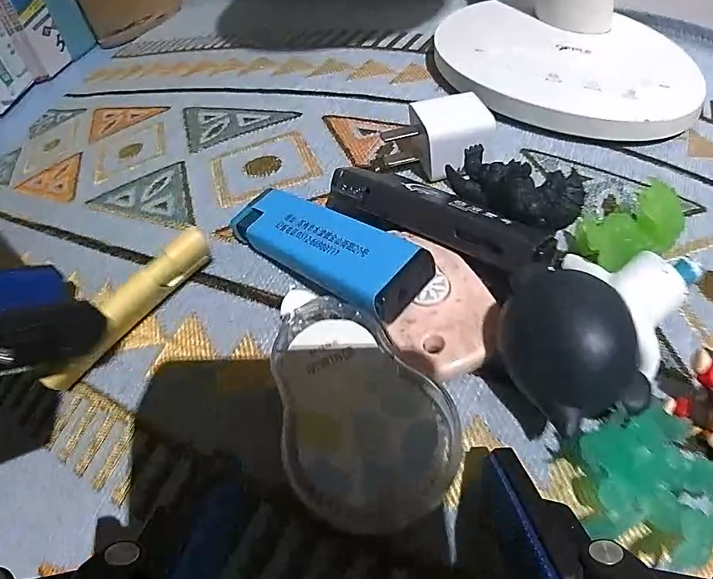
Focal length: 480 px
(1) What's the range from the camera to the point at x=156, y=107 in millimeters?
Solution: approximately 279 millimeters
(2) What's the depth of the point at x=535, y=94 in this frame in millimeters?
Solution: approximately 194 millimeters
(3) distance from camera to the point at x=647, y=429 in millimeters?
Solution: approximately 104 millimeters
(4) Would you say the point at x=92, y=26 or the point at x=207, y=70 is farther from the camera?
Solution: the point at x=92, y=26
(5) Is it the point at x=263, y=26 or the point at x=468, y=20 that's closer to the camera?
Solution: the point at x=468, y=20
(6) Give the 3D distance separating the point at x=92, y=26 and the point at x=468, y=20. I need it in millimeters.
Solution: approximately 388 millimeters
